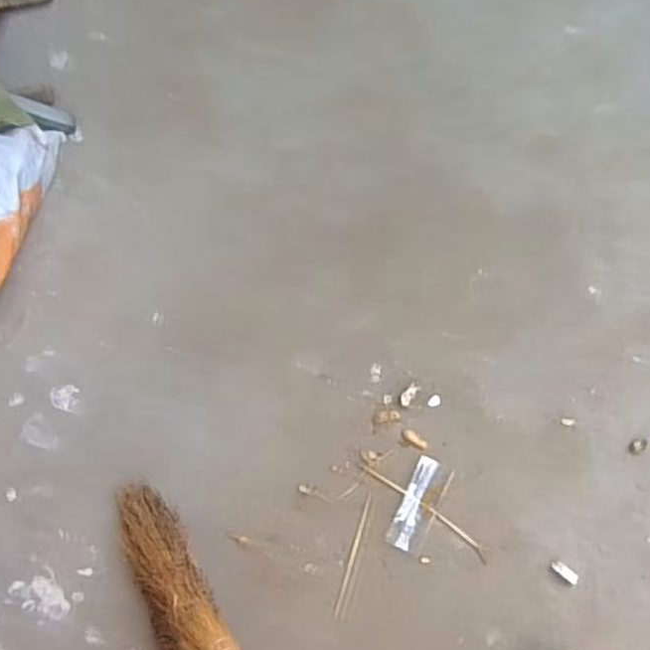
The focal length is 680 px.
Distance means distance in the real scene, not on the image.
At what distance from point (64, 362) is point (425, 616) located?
26.10 inches

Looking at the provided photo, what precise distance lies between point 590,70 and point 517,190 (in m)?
0.184

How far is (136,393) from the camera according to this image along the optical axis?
101.3cm

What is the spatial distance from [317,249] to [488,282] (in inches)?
9.70

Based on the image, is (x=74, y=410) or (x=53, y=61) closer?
(x=74, y=410)

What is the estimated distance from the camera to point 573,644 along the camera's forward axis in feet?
2.820

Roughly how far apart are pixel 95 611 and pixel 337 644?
0.369 m

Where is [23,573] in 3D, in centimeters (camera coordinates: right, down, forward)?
(-47.1, 38.8, 98.2)

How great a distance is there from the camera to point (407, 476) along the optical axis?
0.933 meters

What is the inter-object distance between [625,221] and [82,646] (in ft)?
3.235

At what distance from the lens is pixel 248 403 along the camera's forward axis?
3.221 feet

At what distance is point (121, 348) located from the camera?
1.029m

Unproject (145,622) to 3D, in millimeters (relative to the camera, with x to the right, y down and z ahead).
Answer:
(-261, 434, 923)

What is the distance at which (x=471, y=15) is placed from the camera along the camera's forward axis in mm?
1057

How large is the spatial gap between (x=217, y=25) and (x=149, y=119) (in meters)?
0.187

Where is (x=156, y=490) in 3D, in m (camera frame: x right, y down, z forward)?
(-0.254, 0.249, 0.979)

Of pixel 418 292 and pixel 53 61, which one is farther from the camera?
pixel 53 61

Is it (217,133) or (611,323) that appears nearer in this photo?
(611,323)

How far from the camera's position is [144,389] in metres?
1.011

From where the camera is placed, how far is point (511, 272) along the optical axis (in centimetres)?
98.4

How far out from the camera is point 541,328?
0.959 m
